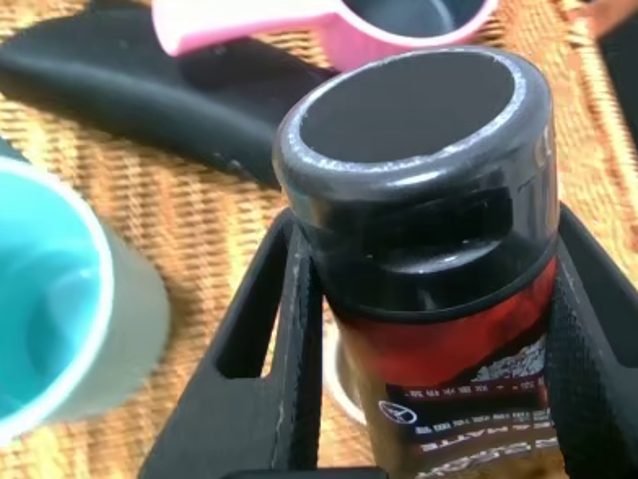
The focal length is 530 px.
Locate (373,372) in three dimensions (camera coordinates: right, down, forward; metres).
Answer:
(0.012, 0.027, 0.109)

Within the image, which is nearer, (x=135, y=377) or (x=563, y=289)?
(x=563, y=289)

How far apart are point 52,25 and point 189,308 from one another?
0.136 metres

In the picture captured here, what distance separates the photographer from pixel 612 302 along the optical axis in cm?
8.8

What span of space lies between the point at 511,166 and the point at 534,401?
6.1 cm

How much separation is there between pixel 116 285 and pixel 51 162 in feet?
0.455

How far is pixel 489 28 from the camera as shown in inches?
11.28

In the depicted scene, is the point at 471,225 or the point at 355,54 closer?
the point at 471,225

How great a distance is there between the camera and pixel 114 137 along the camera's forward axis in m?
0.268

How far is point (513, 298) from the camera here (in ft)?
0.293

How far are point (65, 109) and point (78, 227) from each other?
7.9cm

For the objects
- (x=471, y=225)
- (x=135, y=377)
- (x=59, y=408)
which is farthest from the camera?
(x=135, y=377)

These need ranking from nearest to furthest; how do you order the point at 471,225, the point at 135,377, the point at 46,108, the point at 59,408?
the point at 471,225, the point at 59,408, the point at 135,377, the point at 46,108

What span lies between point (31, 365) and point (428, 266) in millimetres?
211

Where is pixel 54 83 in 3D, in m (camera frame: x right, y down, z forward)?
(-0.112, -0.067, 0.236)

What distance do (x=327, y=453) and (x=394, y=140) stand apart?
0.615 feet

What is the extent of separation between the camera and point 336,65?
0.271 metres

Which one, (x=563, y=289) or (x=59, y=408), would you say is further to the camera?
(x=59, y=408)

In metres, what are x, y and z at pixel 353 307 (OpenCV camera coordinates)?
(0.007, 0.012, 0.096)

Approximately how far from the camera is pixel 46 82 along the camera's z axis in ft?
0.773

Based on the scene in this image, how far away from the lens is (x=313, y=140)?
0.296 feet

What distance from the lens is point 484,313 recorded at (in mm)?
89

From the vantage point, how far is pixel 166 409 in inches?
9.34
